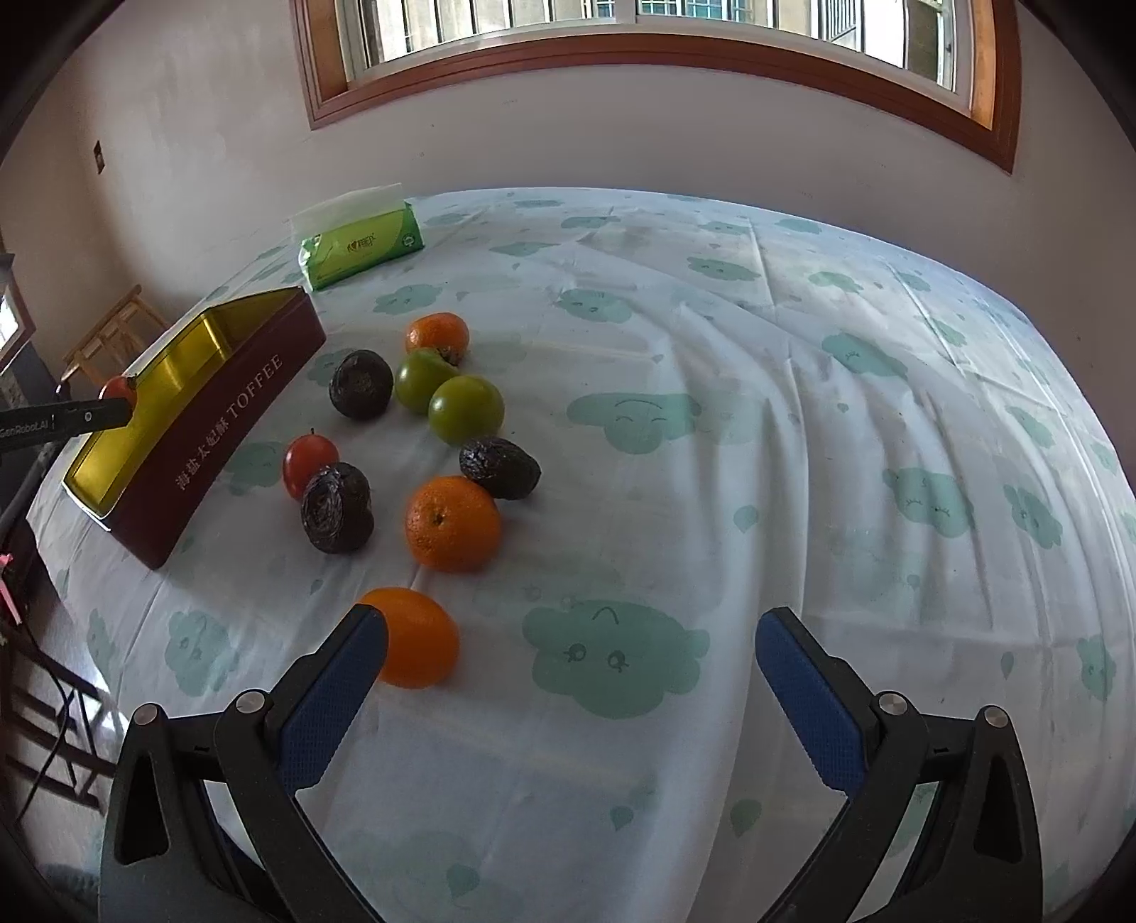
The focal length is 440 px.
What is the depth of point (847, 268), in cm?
35.6
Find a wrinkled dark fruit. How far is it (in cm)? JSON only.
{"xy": [337, 517], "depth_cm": 16.5}
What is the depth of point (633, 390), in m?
0.235
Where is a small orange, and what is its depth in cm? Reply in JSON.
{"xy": [451, 514], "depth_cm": 15.5}
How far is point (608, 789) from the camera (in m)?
0.116
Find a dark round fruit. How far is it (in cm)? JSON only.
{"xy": [490, 463], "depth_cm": 16.9}
